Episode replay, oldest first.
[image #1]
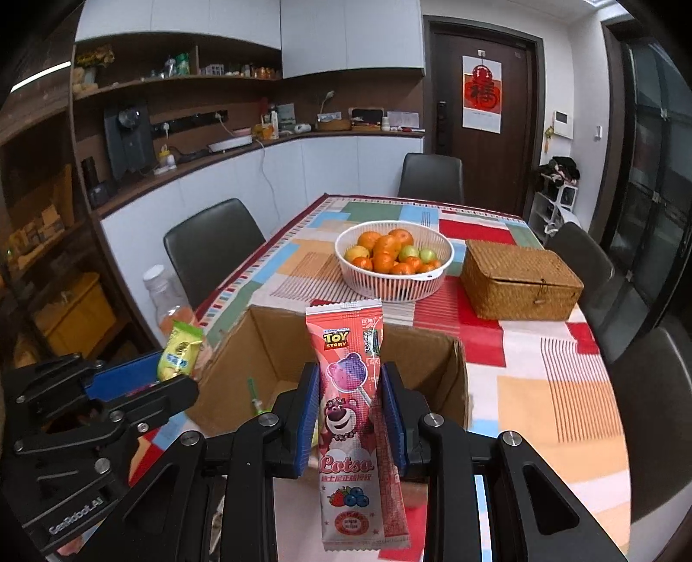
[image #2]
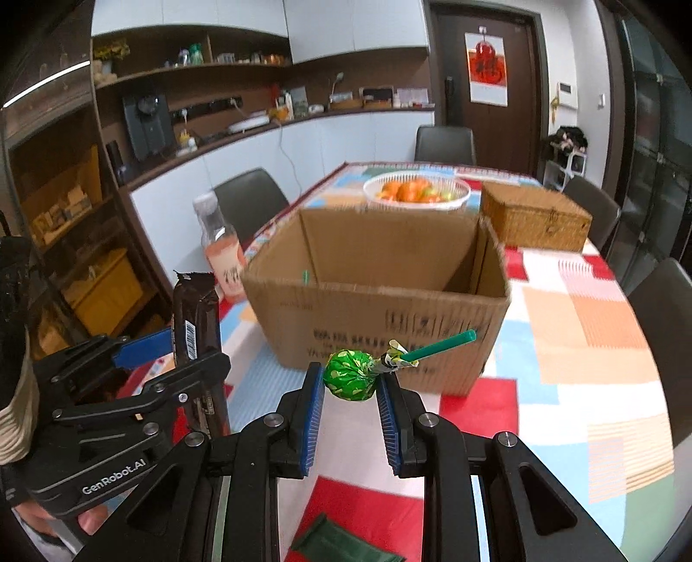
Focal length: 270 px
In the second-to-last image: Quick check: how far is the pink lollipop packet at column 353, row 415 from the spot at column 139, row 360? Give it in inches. Roughly 4.8 in
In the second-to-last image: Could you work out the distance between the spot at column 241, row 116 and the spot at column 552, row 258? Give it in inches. Roughly 84.7 in
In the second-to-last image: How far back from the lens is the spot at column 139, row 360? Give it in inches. Roughly 4.5 in
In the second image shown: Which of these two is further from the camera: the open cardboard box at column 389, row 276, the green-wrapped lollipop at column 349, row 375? The open cardboard box
